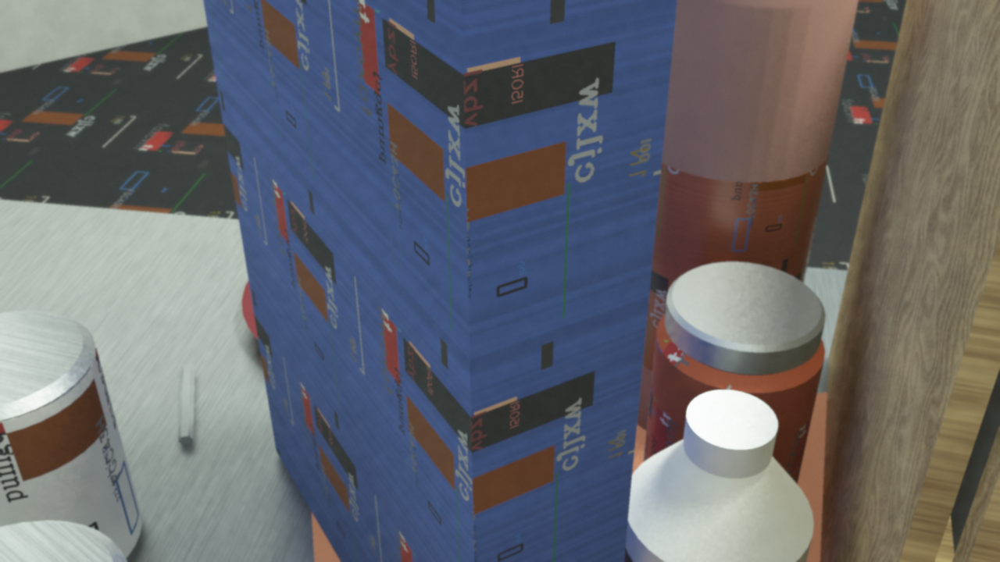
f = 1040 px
- 5 in — is the spot at pixel (605, 243) closer than that to the camera?
- No
- What is the direct line distance between the spot at pixel (733, 483) and the spot at pixel (805, 428)? Reply in plain English.
- From the spot at pixel (733, 483) to the spot at pixel (805, 428) it is 4.1 in.
- Compare the depth of the spot at pixel (733, 483) and the spot at pixel (695, 135); which is closer to the camera? Reply in plain English.
- Of the spot at pixel (733, 483) and the spot at pixel (695, 135), the camera is closer to the spot at pixel (733, 483).
- If I'm looking through this camera, how far away is the spot at pixel (805, 428)? Reply in plain English.
- The estimated depth of the spot at pixel (805, 428) from the camera is 17.2 in.
- distance from camera to the spot at pixel (785, 499)? Reply in plain English.
- The picture puts the spot at pixel (785, 499) at a depth of 14.0 in.
- What is the depth value of the spot at pixel (876, 150)? Reply in plain English.
- In this image, the depth of the spot at pixel (876, 150) is roughly 20.1 in.
- What distance is there between the spot at pixel (879, 387) and the spot at pixel (876, 150)? Reply in plain English.
- The spot at pixel (876, 150) lies at a distance from the spot at pixel (879, 387) of about 7.1 in.
- Not the pixel distance, the real one: how far is the spot at pixel (605, 243) from the spot at pixel (785, 499)? Reply in plain English.
- From the spot at pixel (605, 243) to the spot at pixel (785, 499) it is 5.4 in.
